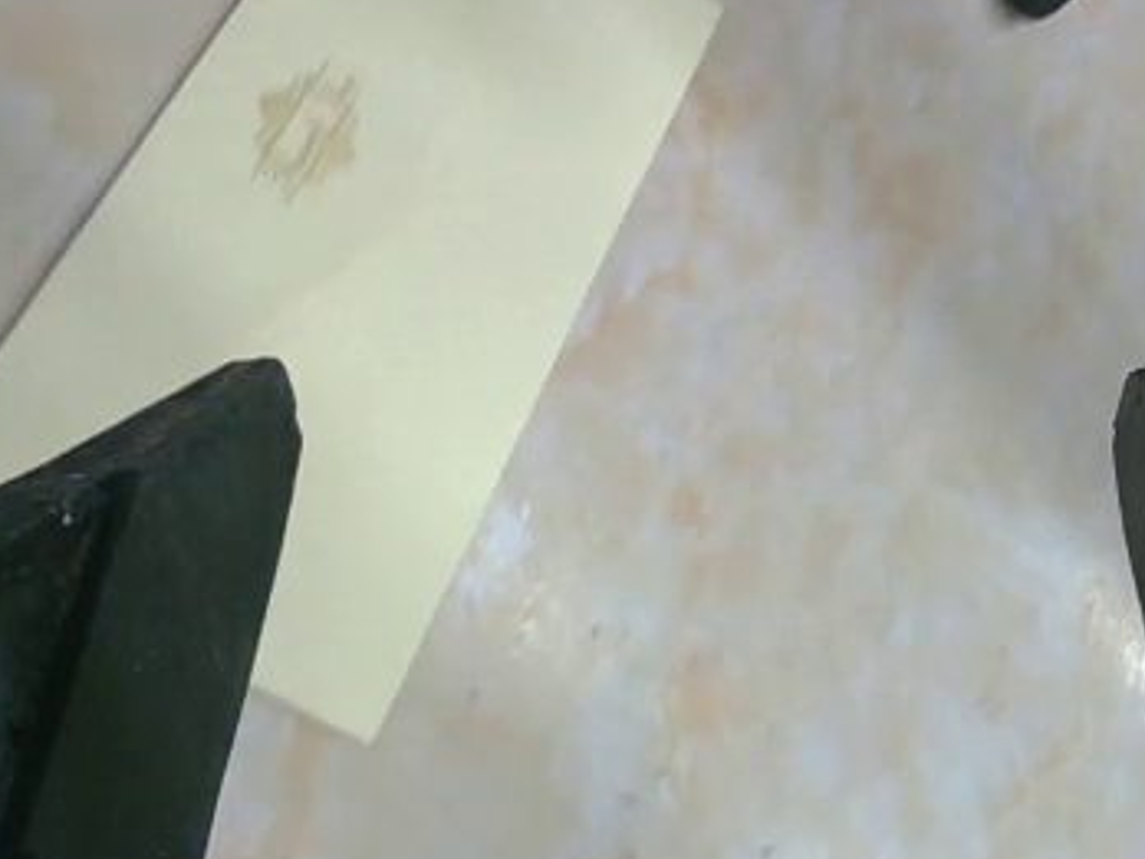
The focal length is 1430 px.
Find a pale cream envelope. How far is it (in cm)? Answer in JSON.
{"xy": [356, 222], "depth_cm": 33.0}
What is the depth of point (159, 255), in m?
0.302
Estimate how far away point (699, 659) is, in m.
0.363
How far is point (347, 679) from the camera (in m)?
0.307
